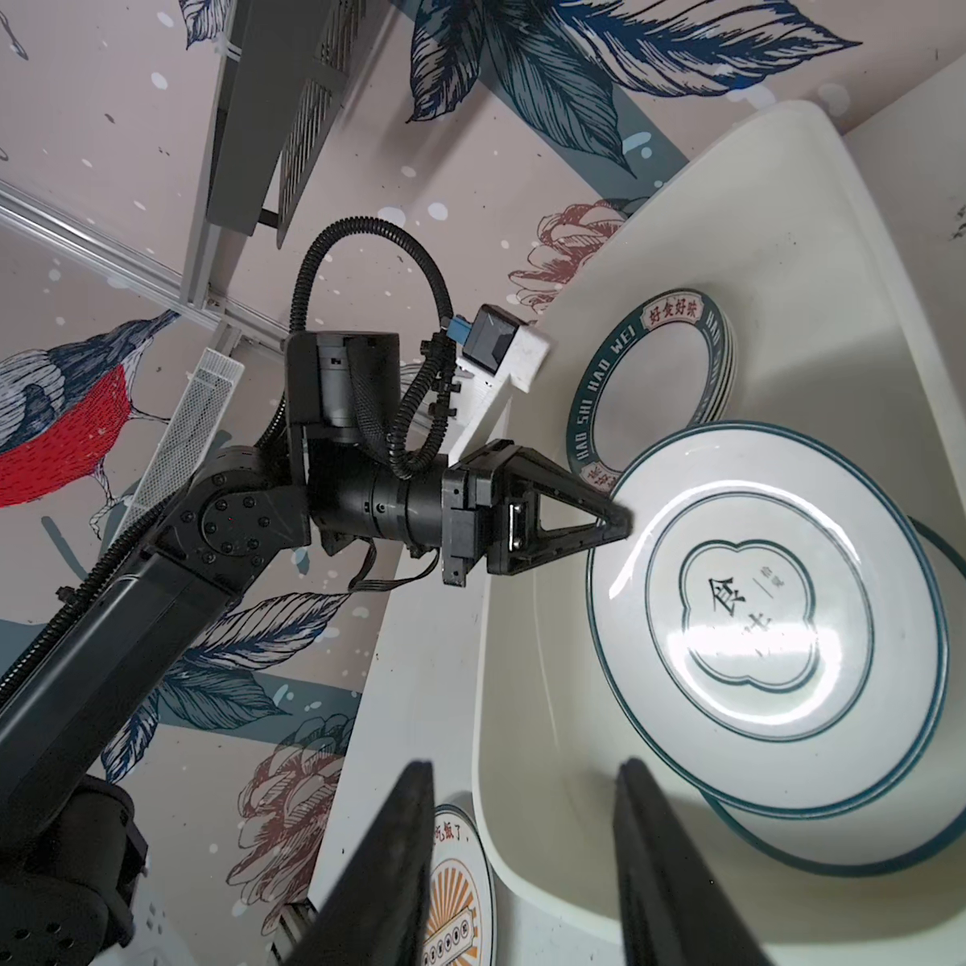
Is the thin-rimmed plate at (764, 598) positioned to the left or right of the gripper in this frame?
right
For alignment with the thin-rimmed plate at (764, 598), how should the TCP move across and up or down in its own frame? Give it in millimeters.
122mm right / 84mm down
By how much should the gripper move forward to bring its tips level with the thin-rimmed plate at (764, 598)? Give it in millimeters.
151mm
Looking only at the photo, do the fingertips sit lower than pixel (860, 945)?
no
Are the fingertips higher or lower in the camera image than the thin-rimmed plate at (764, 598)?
lower
